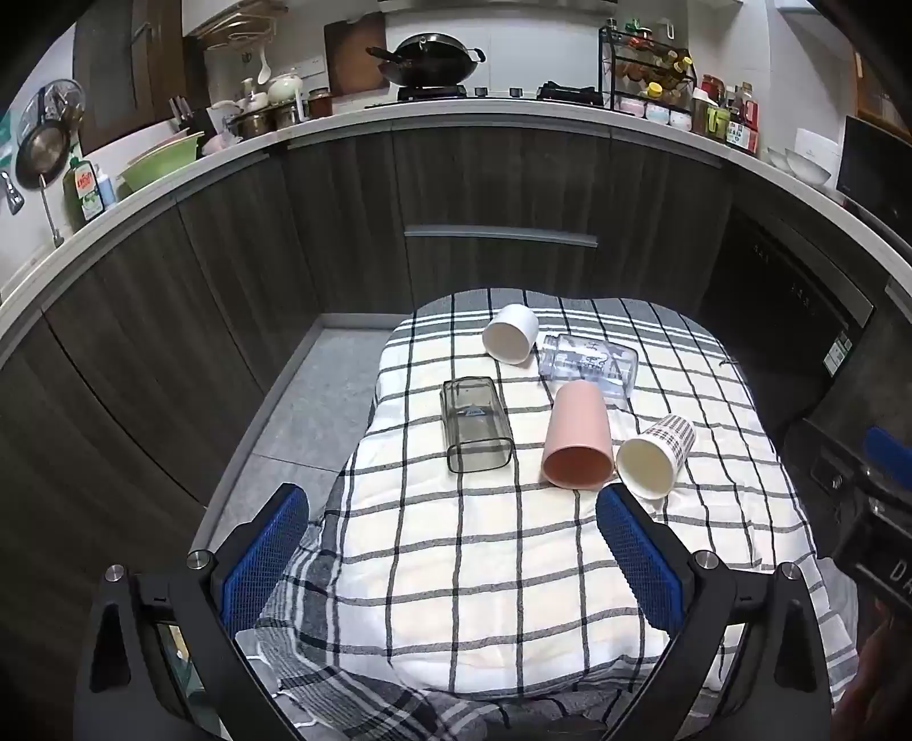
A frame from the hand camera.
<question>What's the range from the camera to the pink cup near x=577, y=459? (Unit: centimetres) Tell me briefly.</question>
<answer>From the lens, the pink cup near x=577, y=459 is about 35.7 cm away.</answer>
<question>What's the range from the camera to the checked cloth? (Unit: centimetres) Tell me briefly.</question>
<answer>From the lens, the checked cloth is about 27.5 cm away.</answer>
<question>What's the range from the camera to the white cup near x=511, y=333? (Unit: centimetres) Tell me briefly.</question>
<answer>From the lens, the white cup near x=511, y=333 is about 45.3 cm away.</answer>
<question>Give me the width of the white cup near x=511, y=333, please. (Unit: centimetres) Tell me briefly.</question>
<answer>The white cup near x=511, y=333 is roughly 6.4 cm across.</answer>
